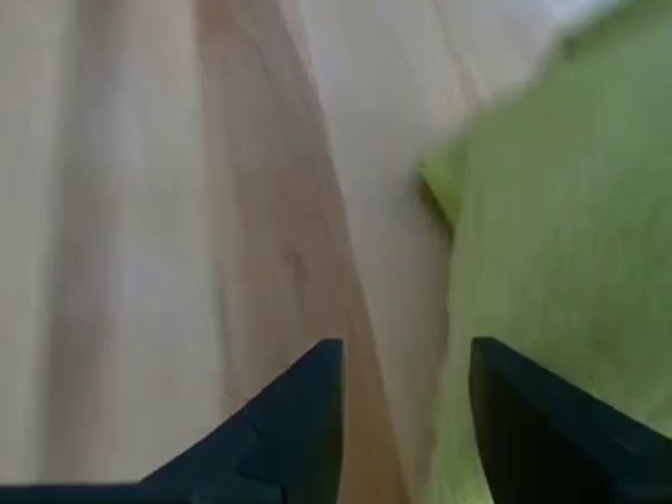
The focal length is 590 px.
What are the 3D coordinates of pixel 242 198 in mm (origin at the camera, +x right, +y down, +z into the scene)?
(-31, -17, 194)

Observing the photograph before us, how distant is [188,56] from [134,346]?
12.2 cm

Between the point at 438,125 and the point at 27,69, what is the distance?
0.152 metres

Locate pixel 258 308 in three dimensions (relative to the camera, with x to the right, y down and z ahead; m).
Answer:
(-0.023, 0.017, 0.172)

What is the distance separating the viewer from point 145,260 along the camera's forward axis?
0.173m

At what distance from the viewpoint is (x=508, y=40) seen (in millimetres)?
283

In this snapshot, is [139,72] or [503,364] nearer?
[503,364]

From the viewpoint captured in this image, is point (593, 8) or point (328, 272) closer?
point (328, 272)

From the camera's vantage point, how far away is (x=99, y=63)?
0.215 meters

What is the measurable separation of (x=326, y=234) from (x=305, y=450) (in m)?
0.131

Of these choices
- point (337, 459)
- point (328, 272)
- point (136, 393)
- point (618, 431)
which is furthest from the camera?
point (328, 272)

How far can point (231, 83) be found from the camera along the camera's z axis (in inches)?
8.81

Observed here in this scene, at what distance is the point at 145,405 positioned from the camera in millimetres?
150

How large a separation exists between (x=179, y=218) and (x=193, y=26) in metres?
0.097

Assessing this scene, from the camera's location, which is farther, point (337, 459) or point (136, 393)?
point (136, 393)

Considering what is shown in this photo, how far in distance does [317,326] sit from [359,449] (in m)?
0.037

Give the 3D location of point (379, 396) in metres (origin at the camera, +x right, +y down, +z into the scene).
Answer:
(0.012, 0.041, 0.165)

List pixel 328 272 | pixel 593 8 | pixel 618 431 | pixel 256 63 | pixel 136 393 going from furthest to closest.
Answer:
pixel 593 8, pixel 256 63, pixel 328 272, pixel 136 393, pixel 618 431

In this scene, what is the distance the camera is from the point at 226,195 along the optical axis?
193 millimetres

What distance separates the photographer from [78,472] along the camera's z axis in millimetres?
138

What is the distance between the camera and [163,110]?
0.684 feet

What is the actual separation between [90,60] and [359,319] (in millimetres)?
136

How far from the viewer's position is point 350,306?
0.589ft
